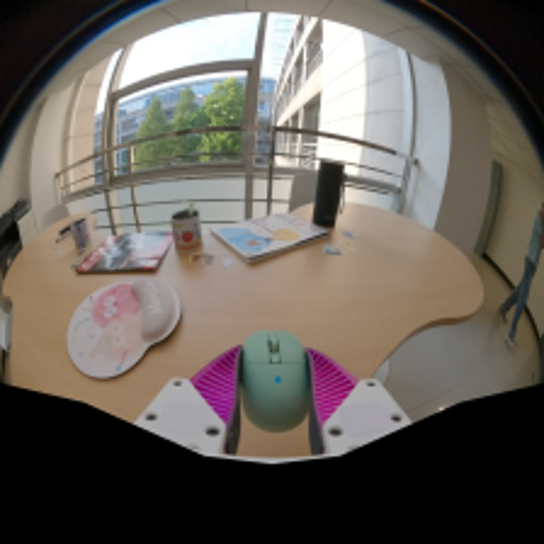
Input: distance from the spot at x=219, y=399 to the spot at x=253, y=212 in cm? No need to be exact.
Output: 187
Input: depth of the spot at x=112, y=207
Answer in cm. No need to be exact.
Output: 171
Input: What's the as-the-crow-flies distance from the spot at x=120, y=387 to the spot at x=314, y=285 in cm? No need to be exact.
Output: 38
